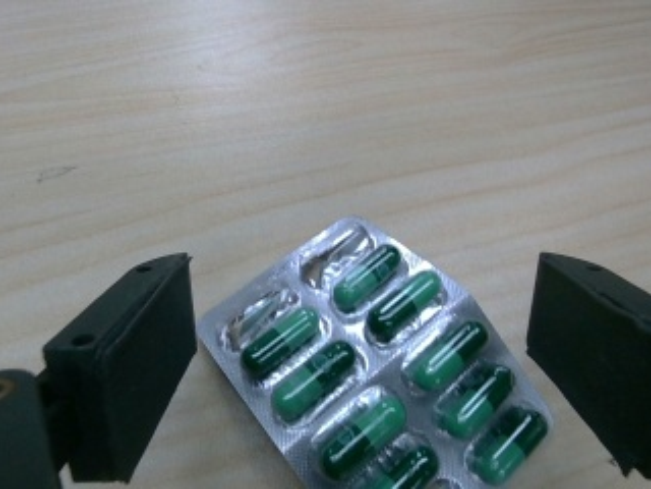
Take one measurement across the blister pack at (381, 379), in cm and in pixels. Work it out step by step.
Physical span ≈ 5.6 cm
Opposite edges: (281, 451), (480, 309)
Span in the image = √((480 - 281)² + (451 - 309)²) = 244 px
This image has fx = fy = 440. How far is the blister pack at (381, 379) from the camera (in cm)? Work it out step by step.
Distance = focal length × physical span / span in the image = 440 × 5.6 / 244 = 10.1 cm
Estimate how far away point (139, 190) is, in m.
0.138
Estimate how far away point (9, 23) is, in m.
0.170
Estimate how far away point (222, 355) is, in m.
0.103
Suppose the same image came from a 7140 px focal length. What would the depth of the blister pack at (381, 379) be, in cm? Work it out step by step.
Distance = focal length × physical span / span in the image = 7140 × 5.6 / 244 = 163.9 cm
